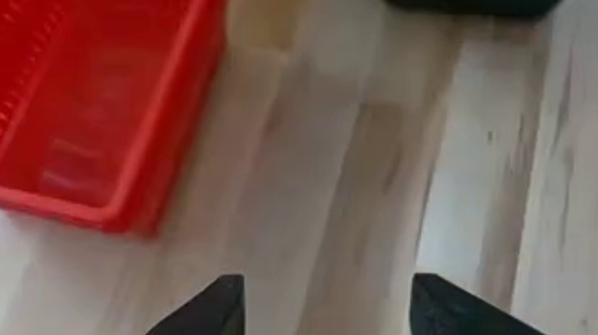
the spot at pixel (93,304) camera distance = 11 in
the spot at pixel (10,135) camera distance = 12 in
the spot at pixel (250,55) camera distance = 13 in
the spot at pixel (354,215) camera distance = 11 in
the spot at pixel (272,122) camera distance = 12 in
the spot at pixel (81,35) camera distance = 13 in
